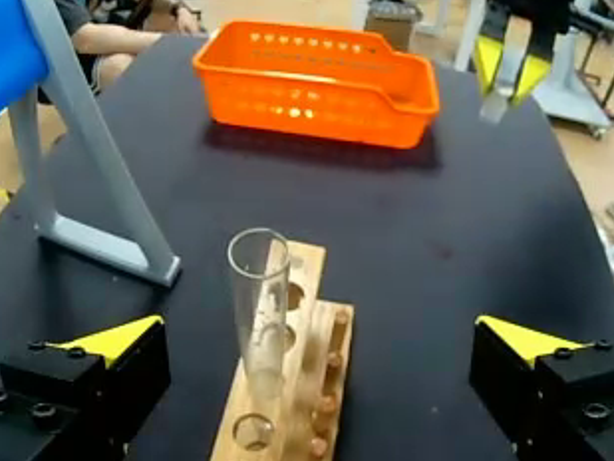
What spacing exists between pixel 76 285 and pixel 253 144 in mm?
263

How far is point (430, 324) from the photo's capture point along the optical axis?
352mm

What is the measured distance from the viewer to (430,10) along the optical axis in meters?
2.96

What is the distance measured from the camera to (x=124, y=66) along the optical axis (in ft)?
3.62

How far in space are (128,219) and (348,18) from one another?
286.2 centimetres

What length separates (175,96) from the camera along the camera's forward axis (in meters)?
0.56

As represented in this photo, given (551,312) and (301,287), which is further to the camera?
(551,312)

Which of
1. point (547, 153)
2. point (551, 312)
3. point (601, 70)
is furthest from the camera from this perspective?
point (601, 70)

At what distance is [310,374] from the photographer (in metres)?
0.29

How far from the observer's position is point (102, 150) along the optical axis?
0.864 ft

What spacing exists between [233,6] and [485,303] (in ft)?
9.89

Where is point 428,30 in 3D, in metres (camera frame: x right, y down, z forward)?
(0.876, -1.412, 2.692)

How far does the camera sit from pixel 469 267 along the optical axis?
394mm

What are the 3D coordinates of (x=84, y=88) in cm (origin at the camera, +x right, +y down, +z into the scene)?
(-14.6, -8.8, 23.6)

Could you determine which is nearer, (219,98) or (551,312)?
(551,312)

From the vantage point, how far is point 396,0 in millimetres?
2234

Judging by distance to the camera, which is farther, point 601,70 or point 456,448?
point 601,70

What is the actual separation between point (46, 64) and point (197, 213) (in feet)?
0.76

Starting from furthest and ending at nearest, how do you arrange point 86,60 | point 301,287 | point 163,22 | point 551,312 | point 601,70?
point 601,70, point 163,22, point 86,60, point 551,312, point 301,287

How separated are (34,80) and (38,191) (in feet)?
0.54

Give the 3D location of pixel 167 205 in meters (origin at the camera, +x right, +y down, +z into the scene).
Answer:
(-0.145, -0.023, 0.424)

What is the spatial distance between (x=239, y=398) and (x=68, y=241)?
0.834 feet

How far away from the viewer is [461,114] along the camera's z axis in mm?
575
